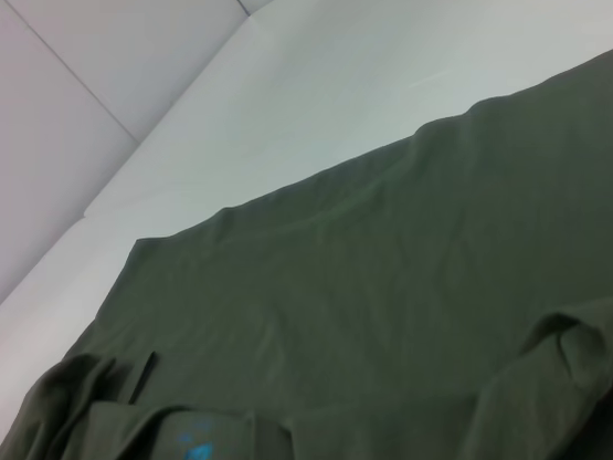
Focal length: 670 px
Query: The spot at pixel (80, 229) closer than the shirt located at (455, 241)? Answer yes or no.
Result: No
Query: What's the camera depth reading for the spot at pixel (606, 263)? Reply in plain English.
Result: Its depth is about 300 millimetres.
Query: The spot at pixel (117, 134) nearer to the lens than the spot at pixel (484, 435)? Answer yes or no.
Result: No
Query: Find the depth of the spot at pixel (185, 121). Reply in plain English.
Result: It's roughly 1052 millimetres from the lens.
